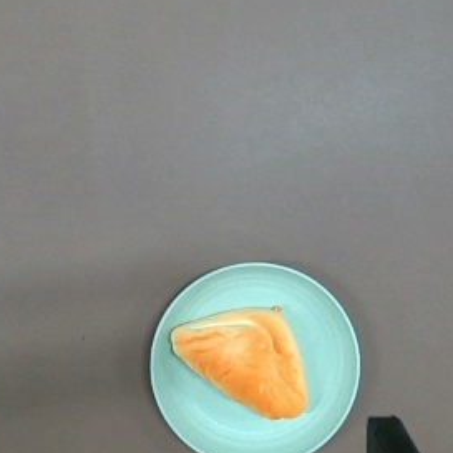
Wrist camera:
width across the triangular pastry at x=244, y=360 (cm) ... 10.2
